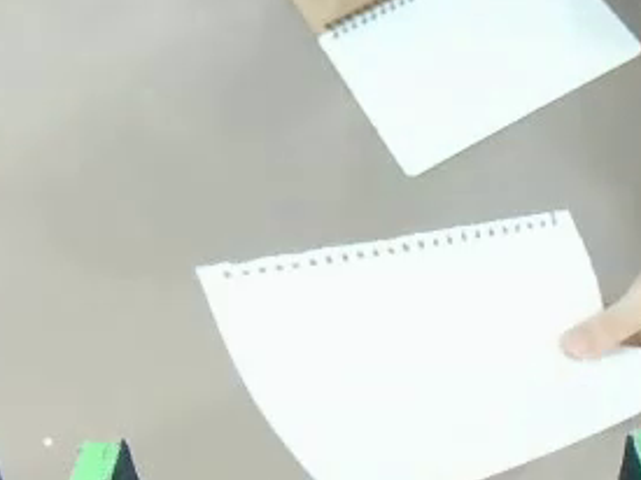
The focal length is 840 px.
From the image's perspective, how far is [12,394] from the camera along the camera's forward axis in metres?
0.569

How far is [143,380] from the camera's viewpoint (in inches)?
21.99

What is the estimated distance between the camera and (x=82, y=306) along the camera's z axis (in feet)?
1.924

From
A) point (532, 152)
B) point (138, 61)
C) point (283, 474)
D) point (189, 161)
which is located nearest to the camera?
point (283, 474)

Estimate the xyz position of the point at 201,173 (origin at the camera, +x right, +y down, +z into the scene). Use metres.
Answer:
(-0.087, -0.048, 0.612)

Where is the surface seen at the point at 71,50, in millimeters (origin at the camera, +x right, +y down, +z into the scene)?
(-210, -156, 675)

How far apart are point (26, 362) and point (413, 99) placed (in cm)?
33.6

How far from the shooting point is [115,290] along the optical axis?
58.7 cm

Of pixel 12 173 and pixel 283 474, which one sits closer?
pixel 283 474

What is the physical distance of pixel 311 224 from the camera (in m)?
0.583

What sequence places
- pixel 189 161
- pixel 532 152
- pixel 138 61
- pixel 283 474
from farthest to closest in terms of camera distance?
pixel 138 61
pixel 189 161
pixel 532 152
pixel 283 474

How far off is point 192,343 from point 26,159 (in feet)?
0.691

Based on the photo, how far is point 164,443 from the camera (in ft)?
1.773

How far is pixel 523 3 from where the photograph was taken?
0.627m

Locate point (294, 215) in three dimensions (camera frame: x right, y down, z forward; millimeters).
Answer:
(-18, -17, 587)

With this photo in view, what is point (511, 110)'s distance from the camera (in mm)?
593

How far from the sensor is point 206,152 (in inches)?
24.32

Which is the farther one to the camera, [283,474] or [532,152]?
[532,152]

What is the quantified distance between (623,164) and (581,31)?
116 mm

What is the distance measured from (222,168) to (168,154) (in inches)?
1.76

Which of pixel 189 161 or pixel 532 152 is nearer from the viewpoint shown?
pixel 532 152

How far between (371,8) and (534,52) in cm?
13.2

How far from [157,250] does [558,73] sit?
318 mm
